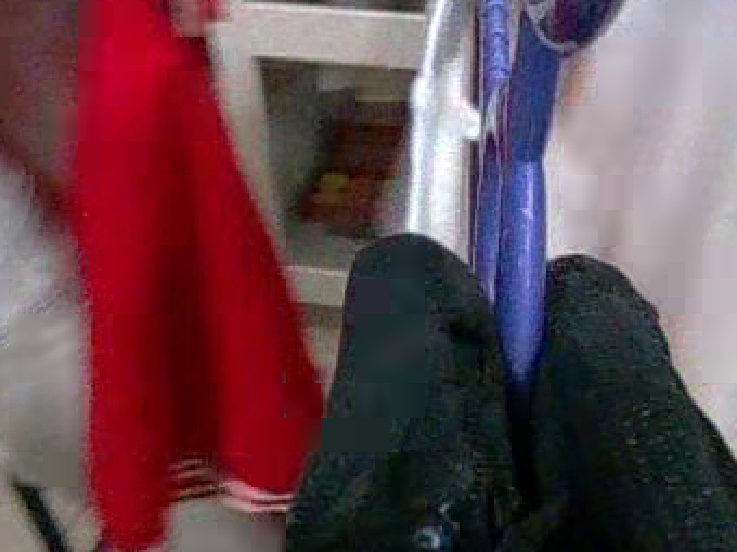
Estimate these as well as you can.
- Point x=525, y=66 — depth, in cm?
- 7.5 centimeters
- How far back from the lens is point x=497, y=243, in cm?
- 8.7 centimeters
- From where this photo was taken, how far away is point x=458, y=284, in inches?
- 3.1 inches
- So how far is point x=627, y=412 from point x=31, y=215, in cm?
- 31.5 centimeters
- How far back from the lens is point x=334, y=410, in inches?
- 2.8 inches
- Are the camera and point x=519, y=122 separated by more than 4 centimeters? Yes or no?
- yes
